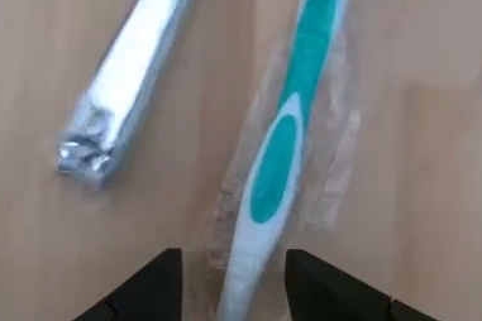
The TCP must translate sideways to align with the silvery nail clipper, by 3.0 centimetres left.
The TCP, moving up or down in the tool frame to center on the silvery nail clipper, needs to go 4.9 centimetres up.
The forward offset of the silvery nail clipper from the gripper's fingertips along the tool axis is 2.0 centimetres.
